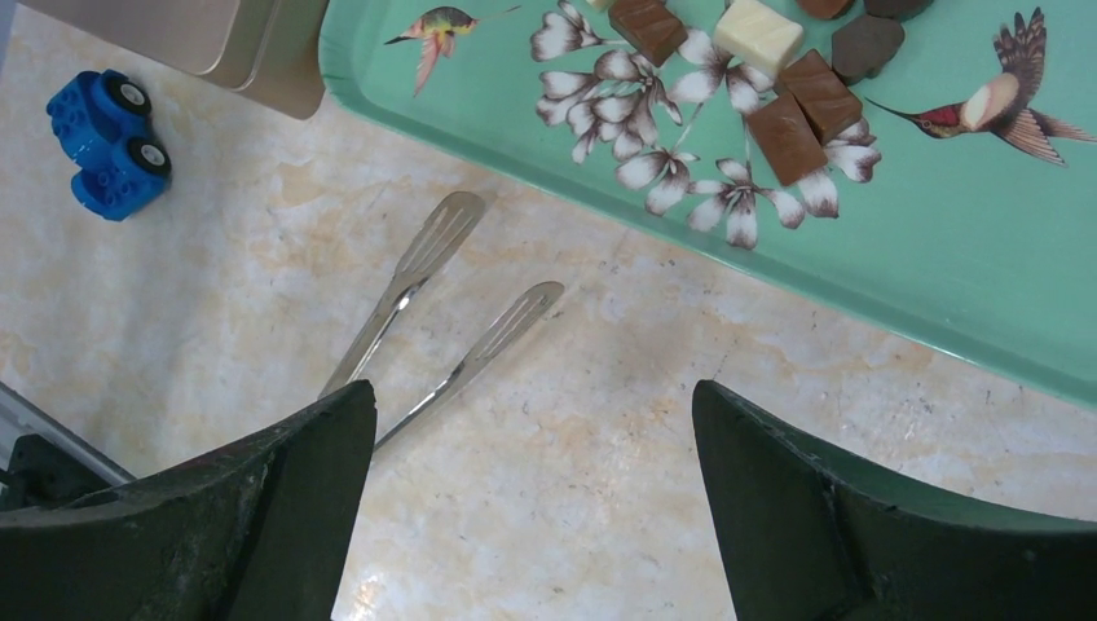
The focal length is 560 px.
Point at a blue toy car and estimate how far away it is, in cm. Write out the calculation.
Position in the image: (110, 144)
Opposite edges: (86, 71), (133, 212)
Apparent size = sqrt((133 - 86)**2 + (212 - 71)**2) = 149 px
True size ~ 9.7 cm
Distance from the camera = focal length * true size / apparent size = 560 * 9.7 / 149 = 36.5 cm
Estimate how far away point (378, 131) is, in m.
0.332
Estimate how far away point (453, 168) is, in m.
0.316
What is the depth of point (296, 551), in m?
0.099
